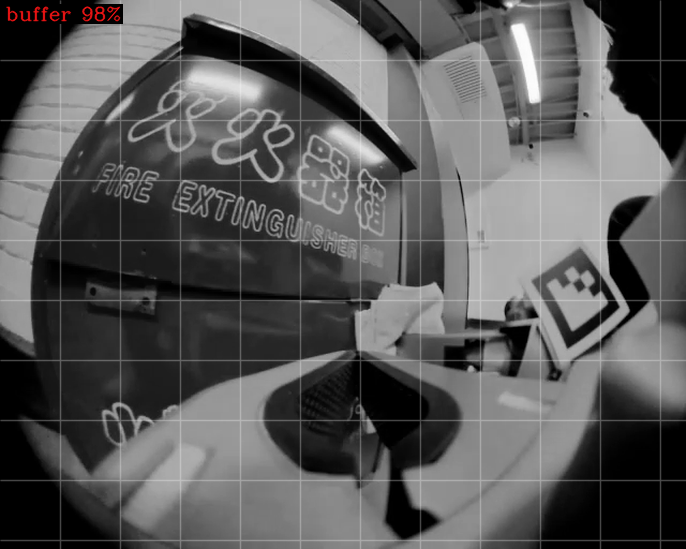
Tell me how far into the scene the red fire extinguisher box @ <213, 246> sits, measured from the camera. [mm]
The red fire extinguisher box @ <213, 246> sits about 72mm away.
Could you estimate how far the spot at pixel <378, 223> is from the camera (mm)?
Maybe 172mm.
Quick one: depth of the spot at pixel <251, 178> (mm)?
The spot at pixel <251, 178> sits about 83mm away.
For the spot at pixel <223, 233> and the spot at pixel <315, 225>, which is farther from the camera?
I think the spot at pixel <315, 225>.
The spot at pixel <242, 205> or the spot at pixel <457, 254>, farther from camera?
My answer is the spot at pixel <457, 254>.
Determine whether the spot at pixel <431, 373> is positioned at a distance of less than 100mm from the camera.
Yes.
